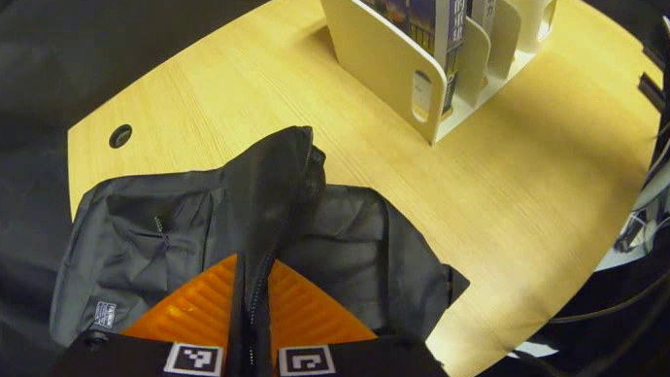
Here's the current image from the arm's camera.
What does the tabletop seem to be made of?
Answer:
Light-coloured wood or wood laminate
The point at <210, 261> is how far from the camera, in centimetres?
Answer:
Estimated at 29.8 cm.
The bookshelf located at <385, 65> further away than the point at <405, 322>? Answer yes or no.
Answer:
Yes
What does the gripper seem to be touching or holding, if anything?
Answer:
Apparently dark fabric between its orange fingers
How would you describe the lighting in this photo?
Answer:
Warm and yellowish, with dark surroundings
